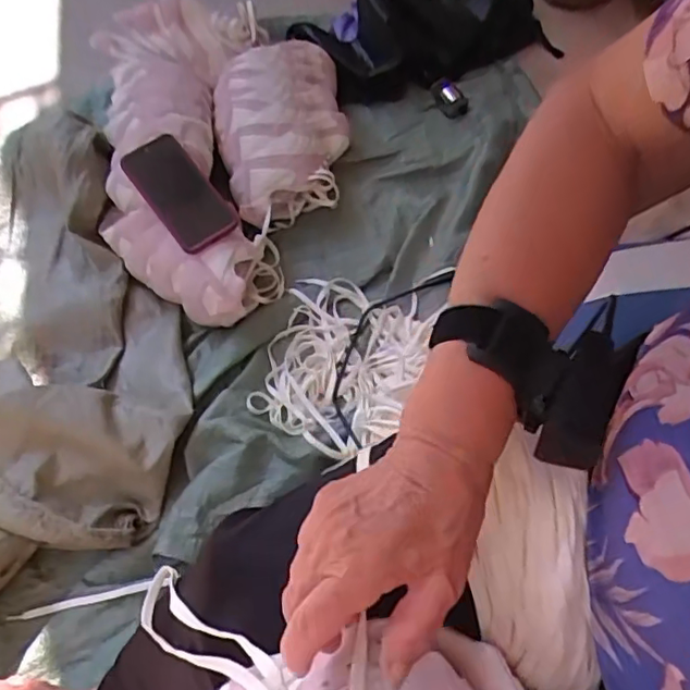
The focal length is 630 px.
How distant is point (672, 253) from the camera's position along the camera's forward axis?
22.77 inches

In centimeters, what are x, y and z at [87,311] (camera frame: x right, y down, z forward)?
(-34.7, -4.5, 85.3)

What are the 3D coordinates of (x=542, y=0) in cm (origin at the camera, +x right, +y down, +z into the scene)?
(33.3, -58.1, 106.8)

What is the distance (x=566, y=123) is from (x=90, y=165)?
81.8 centimetres

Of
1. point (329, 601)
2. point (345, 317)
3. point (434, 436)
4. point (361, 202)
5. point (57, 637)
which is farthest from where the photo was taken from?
point (361, 202)

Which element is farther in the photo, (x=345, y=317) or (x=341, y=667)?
(x=345, y=317)

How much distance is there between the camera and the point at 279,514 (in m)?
0.42

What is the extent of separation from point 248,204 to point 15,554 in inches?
20.98

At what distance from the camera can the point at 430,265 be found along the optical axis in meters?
0.91

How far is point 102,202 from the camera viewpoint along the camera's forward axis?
35.48 inches

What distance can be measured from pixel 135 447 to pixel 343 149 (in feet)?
1.89

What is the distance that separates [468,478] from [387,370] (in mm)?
508

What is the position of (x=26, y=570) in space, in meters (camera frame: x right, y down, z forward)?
(-0.381, 0.270, 0.758)

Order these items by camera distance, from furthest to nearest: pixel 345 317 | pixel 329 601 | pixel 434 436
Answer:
pixel 345 317
pixel 434 436
pixel 329 601

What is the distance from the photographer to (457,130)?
1.04 metres

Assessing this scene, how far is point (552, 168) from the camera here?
1.038 feet

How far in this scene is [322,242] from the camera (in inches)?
38.06

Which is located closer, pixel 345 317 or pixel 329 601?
pixel 329 601

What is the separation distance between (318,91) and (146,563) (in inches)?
30.99

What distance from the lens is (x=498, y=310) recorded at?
0.31m

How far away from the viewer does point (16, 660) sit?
72.3 centimetres

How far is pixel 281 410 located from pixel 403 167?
467 mm

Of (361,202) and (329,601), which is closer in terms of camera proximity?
(329,601)
